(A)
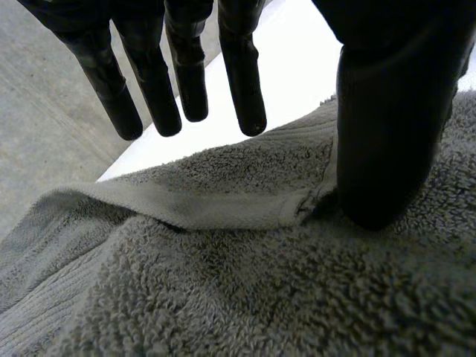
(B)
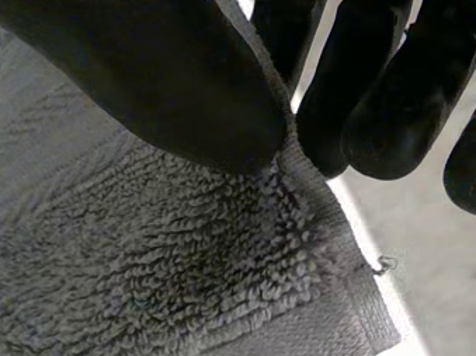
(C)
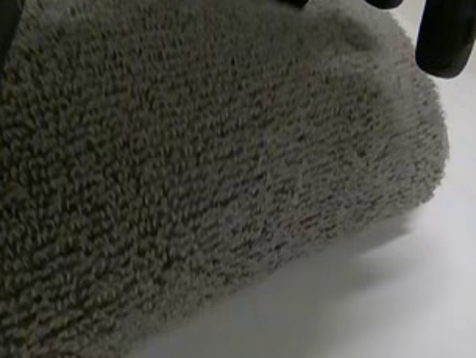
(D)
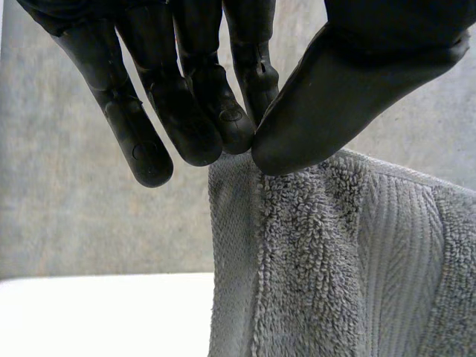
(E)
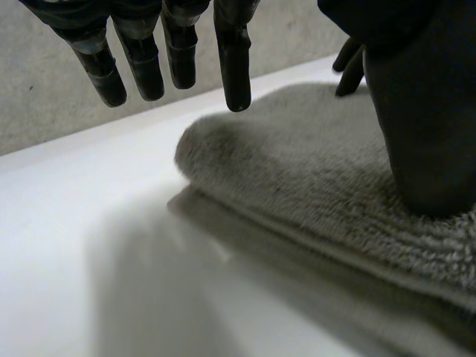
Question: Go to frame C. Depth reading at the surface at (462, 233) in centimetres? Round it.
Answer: 27

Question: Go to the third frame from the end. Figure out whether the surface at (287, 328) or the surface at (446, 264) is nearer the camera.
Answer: surface at (287, 328)

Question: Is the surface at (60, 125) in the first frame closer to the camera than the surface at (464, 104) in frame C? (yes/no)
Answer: no

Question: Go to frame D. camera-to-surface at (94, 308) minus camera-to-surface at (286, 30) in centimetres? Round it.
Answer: -25

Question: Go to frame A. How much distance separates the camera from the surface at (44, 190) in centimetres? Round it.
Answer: 52

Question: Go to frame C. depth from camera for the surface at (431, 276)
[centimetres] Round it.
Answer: 23

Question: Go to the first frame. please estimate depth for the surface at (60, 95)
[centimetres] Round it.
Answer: 54

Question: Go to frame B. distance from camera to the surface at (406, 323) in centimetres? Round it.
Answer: 68

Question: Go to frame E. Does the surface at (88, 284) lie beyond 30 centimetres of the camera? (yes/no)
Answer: no

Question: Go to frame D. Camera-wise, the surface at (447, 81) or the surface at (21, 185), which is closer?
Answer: surface at (21, 185)

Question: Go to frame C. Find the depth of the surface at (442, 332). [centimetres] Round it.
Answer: 21

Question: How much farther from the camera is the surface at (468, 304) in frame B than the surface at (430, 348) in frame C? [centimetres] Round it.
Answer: 45

